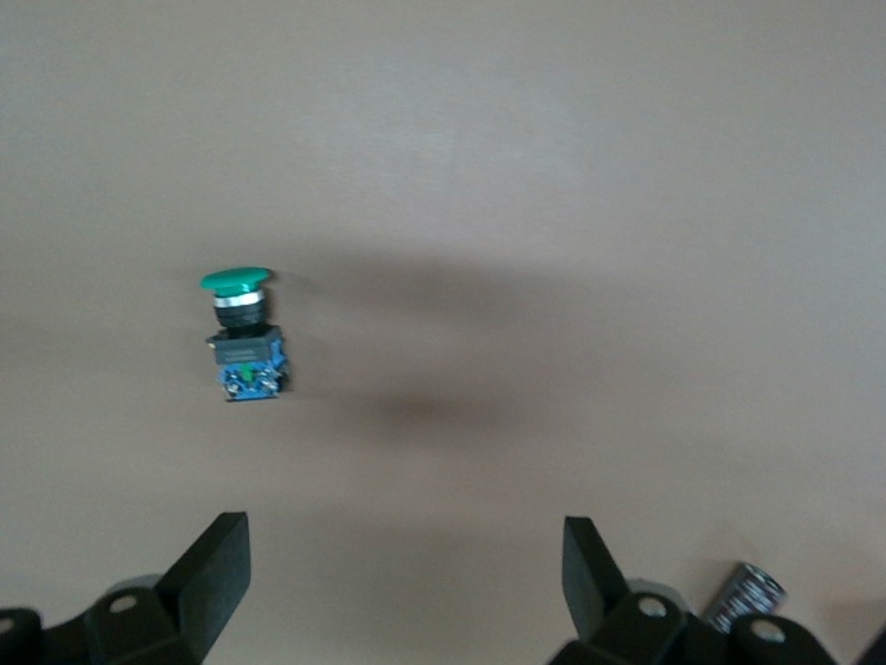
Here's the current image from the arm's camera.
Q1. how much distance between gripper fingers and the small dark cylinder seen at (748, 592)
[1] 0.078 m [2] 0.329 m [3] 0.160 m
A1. 2

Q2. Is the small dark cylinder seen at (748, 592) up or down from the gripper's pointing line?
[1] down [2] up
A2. 1

